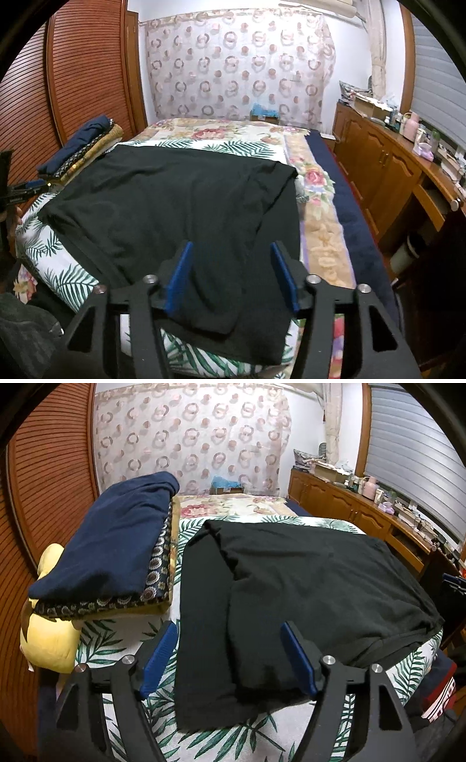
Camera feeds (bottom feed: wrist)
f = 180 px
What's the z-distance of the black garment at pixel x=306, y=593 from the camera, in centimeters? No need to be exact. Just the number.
21

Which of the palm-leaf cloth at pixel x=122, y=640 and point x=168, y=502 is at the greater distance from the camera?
point x=168, y=502

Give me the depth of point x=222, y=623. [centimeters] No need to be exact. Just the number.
18

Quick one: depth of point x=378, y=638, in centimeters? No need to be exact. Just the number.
14

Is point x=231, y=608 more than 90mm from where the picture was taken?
yes

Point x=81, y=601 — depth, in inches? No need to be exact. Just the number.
5

